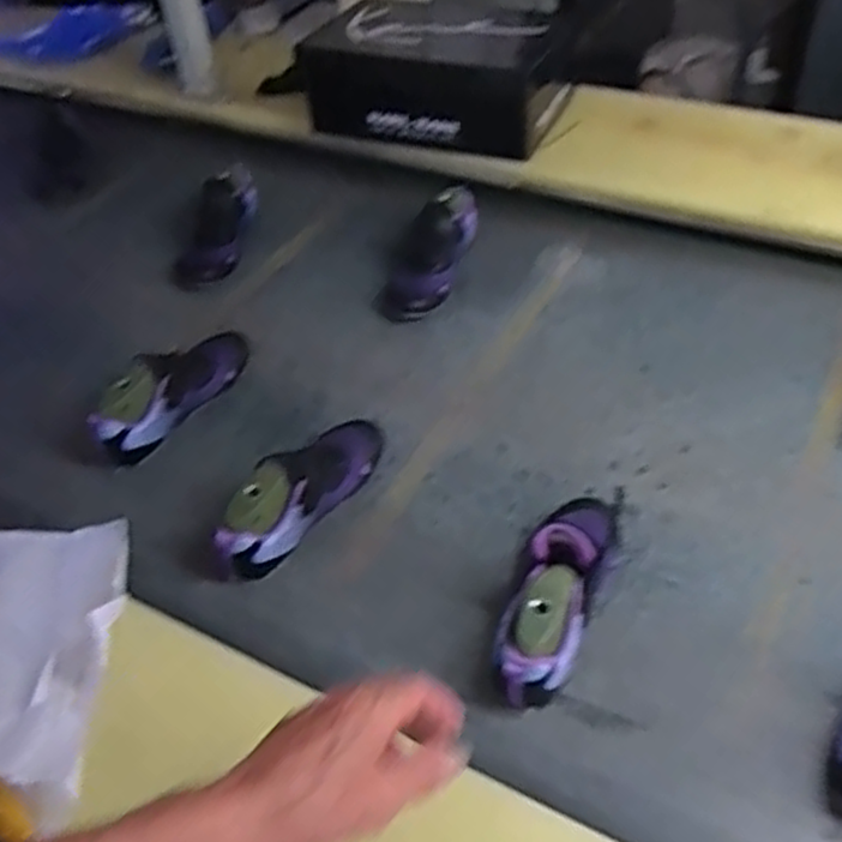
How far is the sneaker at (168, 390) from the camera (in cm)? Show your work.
Edge pixels: (103, 447), (239, 332)
True size parallel to the image plane ≈ 19.1 cm
Size in the image = √((239 − 103)² + (447 − 332)²) = 178 px
Focal length ≈ 880 px
Depth = focal length × true size / size in the image = 880 × 19.1 / 178 = 94.4 cm
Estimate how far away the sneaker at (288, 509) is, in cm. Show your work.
Edge pixels: (221, 562), (369, 420)
True size parallel to the image plane ≈ 19.4 cm
Size in the image = √((369 − 221)² + (562 − 420)²) = 205 px
Depth = focal length × true size / size in the image = 880 × 19.4 / 205 = 83.3 cm
